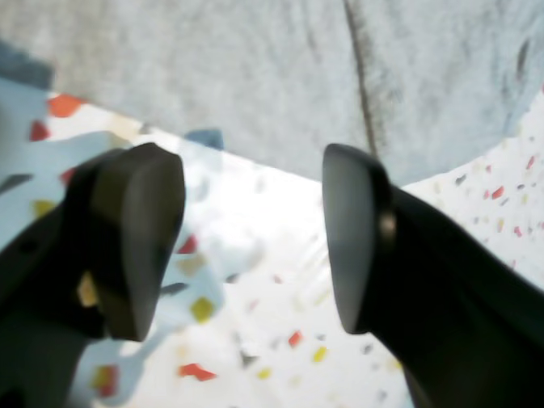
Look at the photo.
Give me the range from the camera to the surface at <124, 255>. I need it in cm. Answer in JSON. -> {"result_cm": 7.9}
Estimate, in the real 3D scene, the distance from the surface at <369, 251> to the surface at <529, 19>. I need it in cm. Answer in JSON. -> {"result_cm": 33.9}
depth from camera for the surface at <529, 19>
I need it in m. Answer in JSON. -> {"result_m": 0.339}
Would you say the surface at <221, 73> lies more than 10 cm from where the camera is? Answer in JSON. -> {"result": true}
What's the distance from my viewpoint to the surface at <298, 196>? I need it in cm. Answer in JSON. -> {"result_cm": 22.2}
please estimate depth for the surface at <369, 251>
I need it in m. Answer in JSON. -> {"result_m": 0.086}
